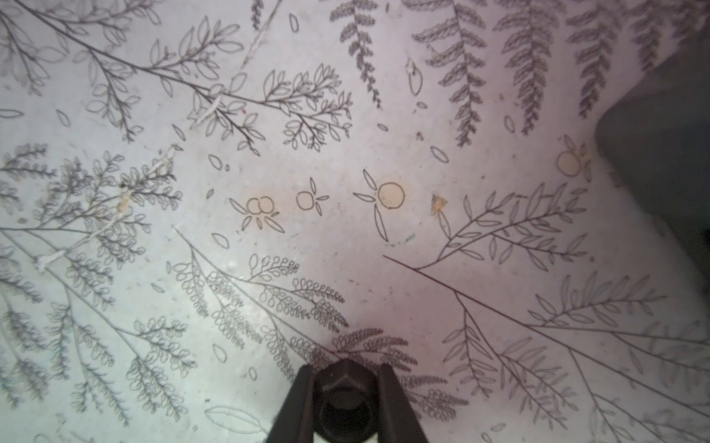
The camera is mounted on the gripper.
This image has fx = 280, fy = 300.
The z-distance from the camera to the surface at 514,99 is 89 millimeters.
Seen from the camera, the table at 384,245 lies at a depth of 93 millimeters.
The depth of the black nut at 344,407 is 94 millimeters.
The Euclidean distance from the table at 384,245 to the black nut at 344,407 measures 52 millimeters.
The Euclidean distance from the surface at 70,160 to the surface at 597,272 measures 175 millimeters.
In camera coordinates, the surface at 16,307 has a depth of 95 millimeters.
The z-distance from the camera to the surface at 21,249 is 93 millimeters.
